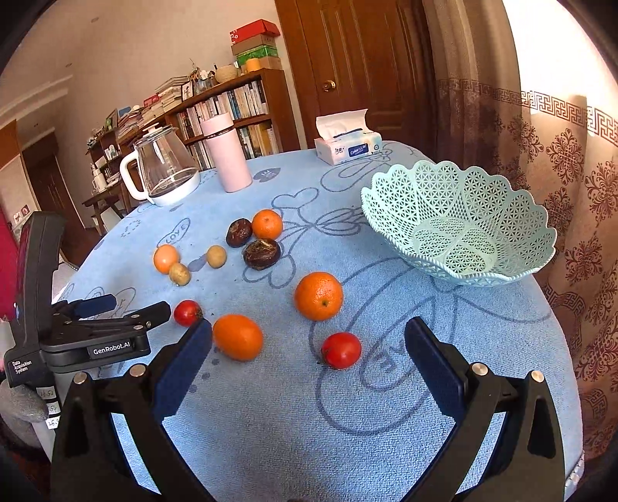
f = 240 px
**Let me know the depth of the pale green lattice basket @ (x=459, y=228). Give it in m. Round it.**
0.24 m

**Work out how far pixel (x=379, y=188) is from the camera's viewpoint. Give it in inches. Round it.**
10 in

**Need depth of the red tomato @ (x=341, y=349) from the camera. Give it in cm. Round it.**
15 cm

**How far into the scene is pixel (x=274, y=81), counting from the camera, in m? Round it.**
1.02 m

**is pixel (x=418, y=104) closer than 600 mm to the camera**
No

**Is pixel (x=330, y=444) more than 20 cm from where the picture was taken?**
No

